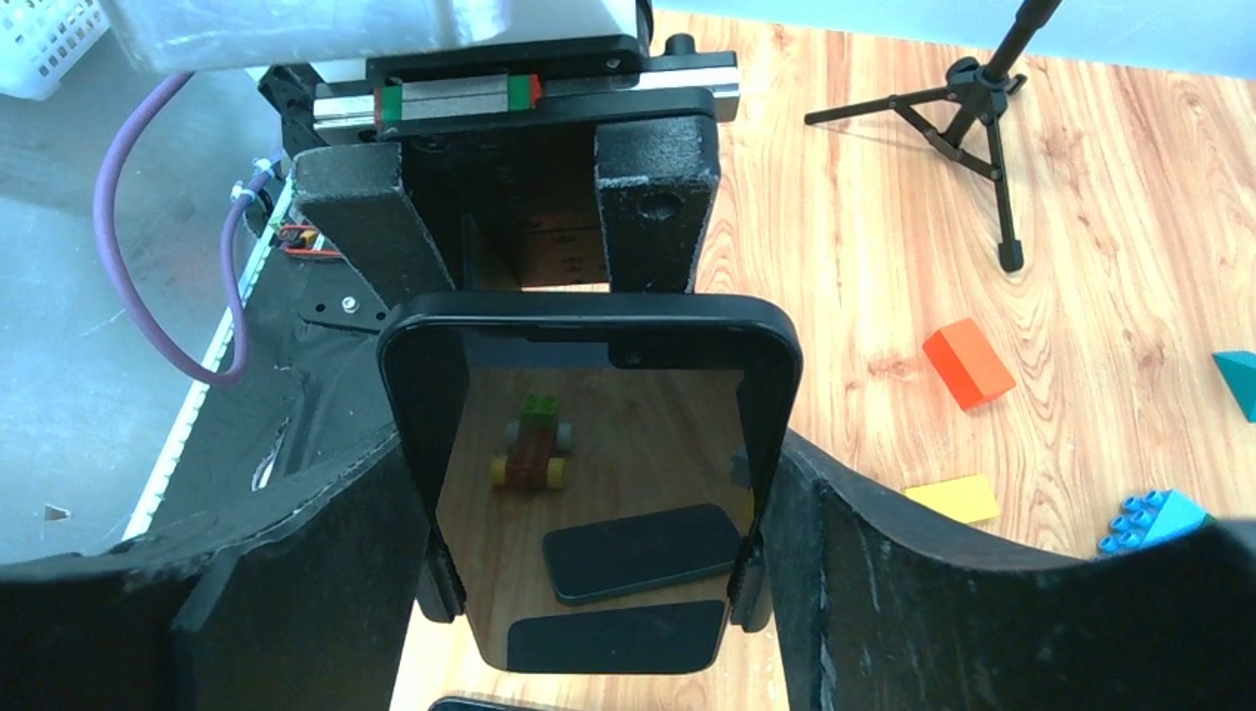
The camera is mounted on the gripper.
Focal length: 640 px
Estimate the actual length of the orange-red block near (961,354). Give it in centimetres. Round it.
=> 5 cm
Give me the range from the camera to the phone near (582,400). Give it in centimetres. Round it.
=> 11 cm
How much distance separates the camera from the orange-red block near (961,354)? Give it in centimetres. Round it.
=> 39 cm
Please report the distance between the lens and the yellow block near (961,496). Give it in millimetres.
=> 366 mm
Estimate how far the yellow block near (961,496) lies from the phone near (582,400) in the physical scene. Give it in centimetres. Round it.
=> 33 cm
